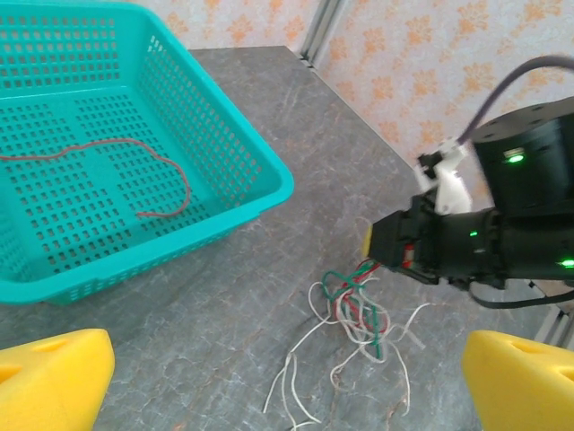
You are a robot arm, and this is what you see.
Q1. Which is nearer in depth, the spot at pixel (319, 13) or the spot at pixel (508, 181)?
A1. the spot at pixel (508, 181)

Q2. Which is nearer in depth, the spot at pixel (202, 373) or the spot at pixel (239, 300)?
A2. the spot at pixel (202, 373)

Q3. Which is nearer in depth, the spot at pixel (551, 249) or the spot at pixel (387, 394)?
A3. the spot at pixel (551, 249)

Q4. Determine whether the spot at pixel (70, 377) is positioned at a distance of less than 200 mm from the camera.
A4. yep

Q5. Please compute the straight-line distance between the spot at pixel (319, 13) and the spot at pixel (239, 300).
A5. 656 mm

